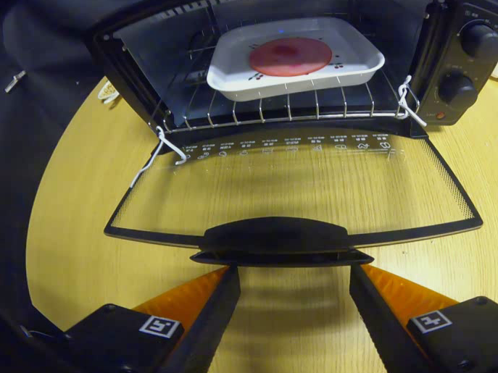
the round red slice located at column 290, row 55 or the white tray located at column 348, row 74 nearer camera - The white tray.
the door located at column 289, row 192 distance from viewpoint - 21cm.
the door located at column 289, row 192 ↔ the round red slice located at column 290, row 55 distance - 15cm.
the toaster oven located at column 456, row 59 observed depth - 11cm.
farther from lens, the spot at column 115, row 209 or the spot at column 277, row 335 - The spot at column 115, row 209.
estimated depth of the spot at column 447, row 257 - 14cm.
